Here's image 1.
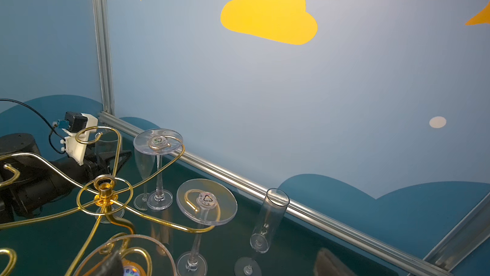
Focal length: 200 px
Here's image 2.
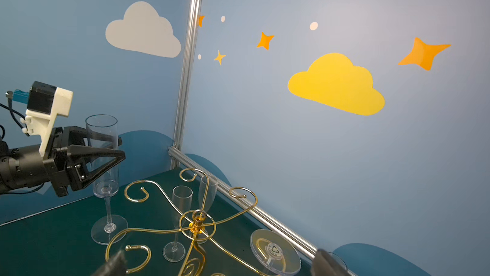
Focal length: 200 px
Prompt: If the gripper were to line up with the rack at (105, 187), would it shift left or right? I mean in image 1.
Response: Left

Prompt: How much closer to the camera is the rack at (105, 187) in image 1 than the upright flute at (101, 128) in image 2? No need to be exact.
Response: 11 centimeters

